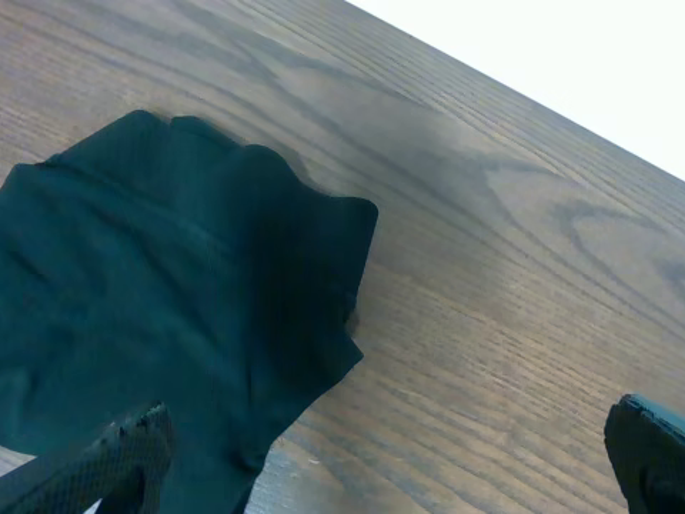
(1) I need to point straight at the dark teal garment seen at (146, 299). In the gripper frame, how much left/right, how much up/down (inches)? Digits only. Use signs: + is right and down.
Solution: -5.0, 2.0
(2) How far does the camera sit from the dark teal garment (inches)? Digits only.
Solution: 9.3
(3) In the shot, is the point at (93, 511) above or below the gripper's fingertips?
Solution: below
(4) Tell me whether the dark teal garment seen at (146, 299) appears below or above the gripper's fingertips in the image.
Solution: above
